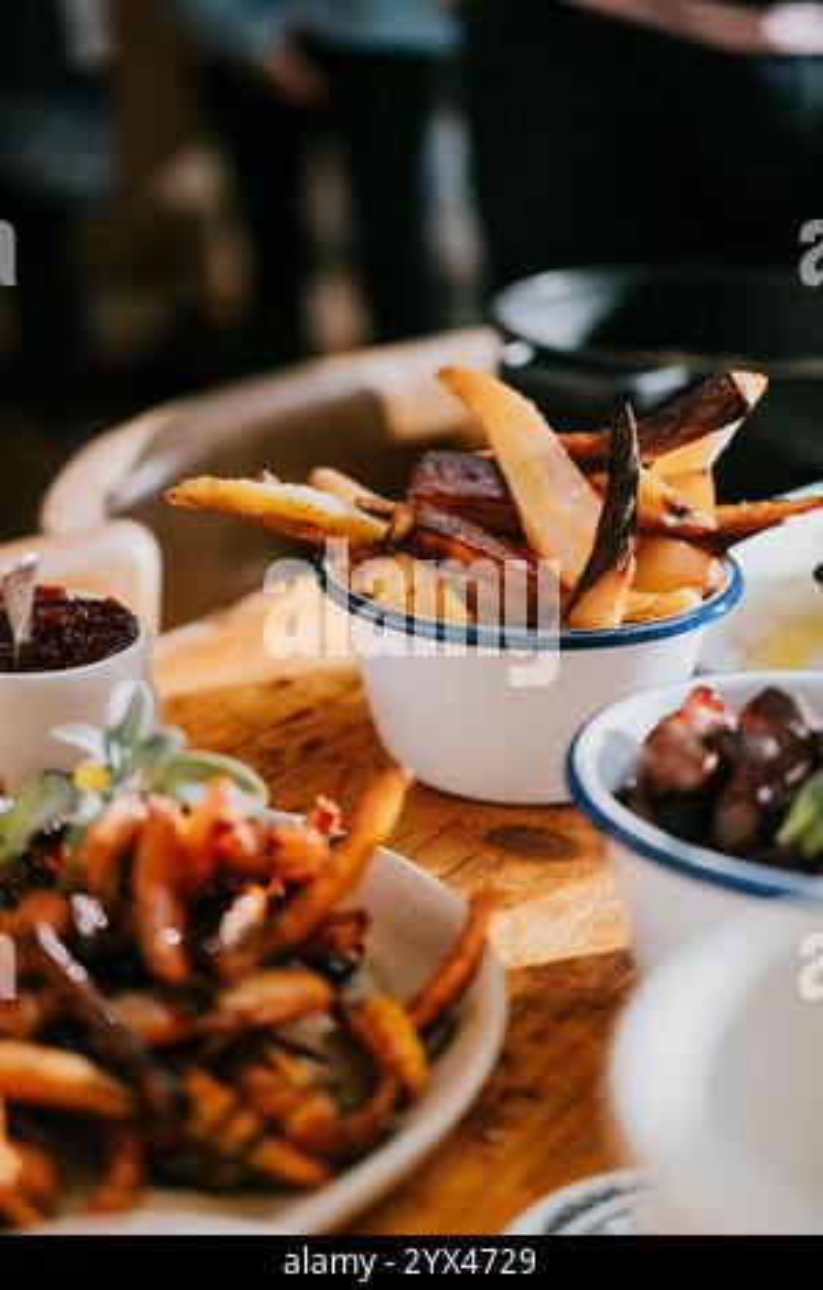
**How much distance separates the camera from the surface at (x=489, y=725)? Round it. Reply in plain English.**
Roughly 32 inches from the viewpoint.

**How much distance separates the camera from the white ceramic bowl seen at (x=508, y=687)? Round it. Reply in plain English.**
Roughly 32 inches from the viewpoint.

**How much distance separates the camera from the golden brown fry seen at (x=610, y=539)? Round it. Reply in plain English.**
Roughly 30 inches from the viewpoint.

**How much distance separates the camera from the blue rim of bowl seen at (x=536, y=638)? Round it. Reply in plain English.**
Roughly 31 inches from the viewpoint.

